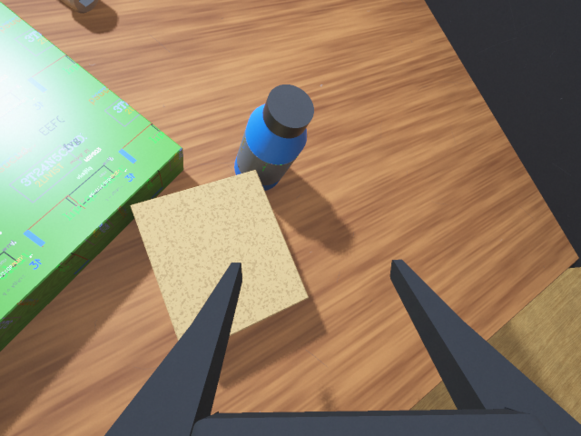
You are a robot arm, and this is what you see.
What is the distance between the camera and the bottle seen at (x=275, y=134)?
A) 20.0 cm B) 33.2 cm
A)
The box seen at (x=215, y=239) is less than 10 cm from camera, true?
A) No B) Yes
A)
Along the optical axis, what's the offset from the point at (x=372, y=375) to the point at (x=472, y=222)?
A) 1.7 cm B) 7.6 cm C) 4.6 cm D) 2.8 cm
B)
